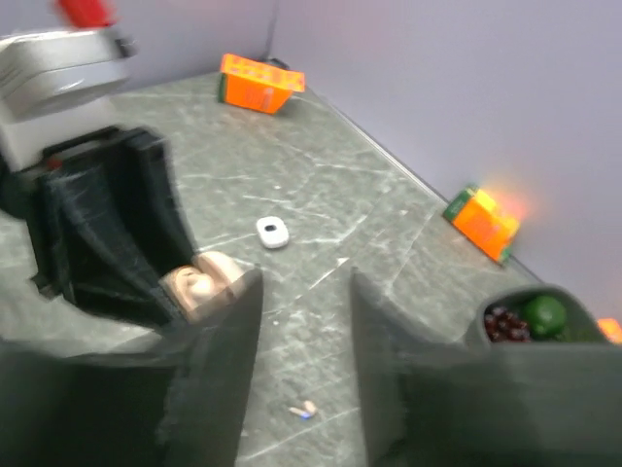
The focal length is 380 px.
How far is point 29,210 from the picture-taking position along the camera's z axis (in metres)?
0.20

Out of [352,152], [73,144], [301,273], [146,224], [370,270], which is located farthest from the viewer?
[352,152]

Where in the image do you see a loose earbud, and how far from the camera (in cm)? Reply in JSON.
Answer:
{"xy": [301, 413], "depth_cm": 46.5}

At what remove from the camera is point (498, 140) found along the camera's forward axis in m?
0.71

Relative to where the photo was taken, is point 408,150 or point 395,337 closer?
point 395,337

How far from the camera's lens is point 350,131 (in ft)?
2.82

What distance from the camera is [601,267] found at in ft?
2.26

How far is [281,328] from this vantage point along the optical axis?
52.4 cm

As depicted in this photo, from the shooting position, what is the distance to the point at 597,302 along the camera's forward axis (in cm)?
72.2

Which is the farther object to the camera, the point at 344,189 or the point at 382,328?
the point at 344,189

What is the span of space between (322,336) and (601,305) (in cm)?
56.3

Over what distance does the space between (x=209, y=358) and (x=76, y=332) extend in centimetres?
45.3

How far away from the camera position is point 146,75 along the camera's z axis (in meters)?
0.75

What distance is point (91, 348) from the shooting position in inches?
17.14

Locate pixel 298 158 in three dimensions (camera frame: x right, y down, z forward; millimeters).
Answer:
(-38, -143, 750)

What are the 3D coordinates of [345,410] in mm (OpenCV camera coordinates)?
(35, 227, 484)

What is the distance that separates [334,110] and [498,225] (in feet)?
1.44

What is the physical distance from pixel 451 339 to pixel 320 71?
0.66 m
